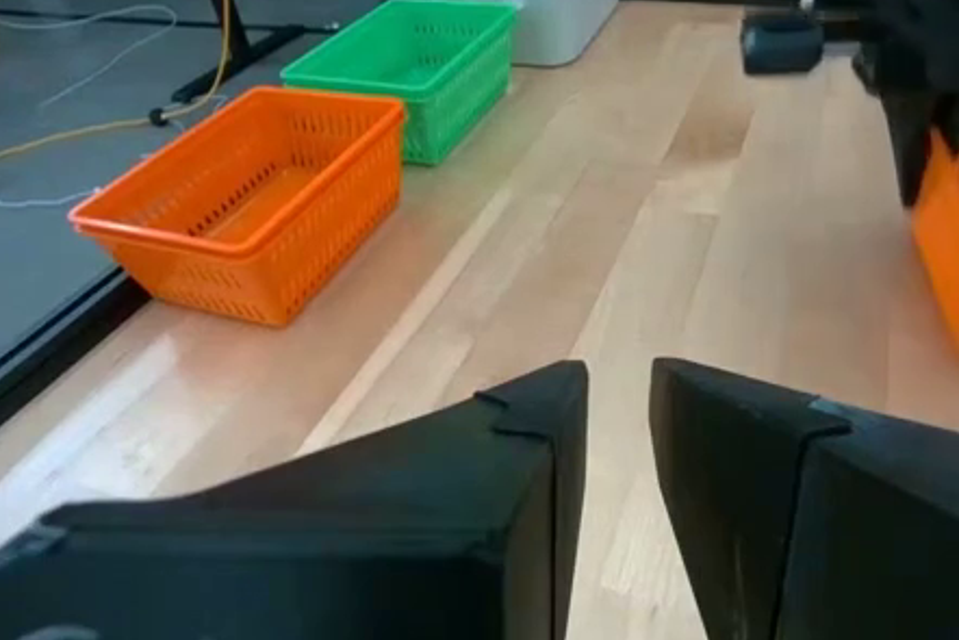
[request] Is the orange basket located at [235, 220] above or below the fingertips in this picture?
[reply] Above
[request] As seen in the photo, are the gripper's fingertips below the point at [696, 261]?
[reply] Yes
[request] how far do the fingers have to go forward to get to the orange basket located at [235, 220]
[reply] 0.336m
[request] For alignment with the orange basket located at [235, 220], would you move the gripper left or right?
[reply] Left
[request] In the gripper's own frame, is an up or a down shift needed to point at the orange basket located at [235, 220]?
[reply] Down
